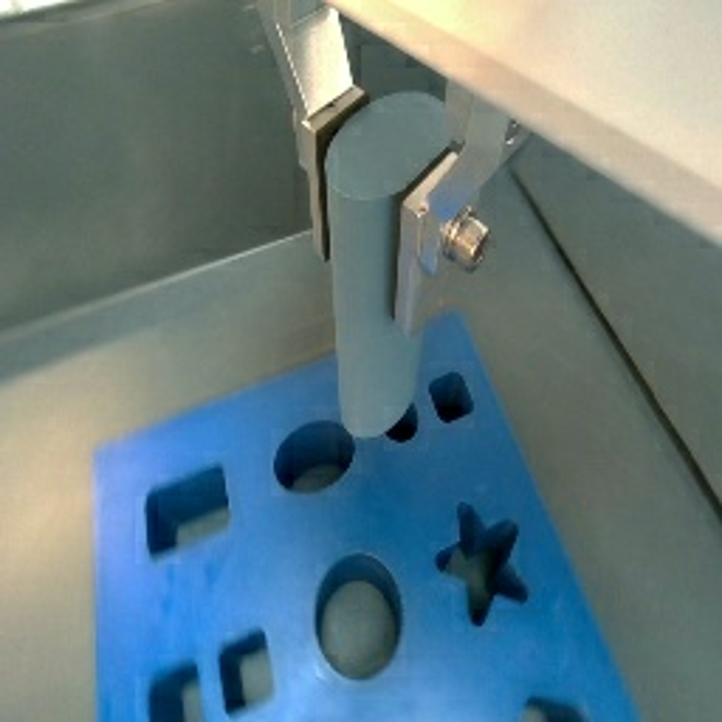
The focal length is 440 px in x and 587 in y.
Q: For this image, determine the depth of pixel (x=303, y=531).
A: 228 mm
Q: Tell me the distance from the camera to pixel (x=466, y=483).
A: 239 mm
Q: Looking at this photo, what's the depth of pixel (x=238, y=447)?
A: 248 mm
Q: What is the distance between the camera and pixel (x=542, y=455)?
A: 299 mm
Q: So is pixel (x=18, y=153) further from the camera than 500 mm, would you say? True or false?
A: False
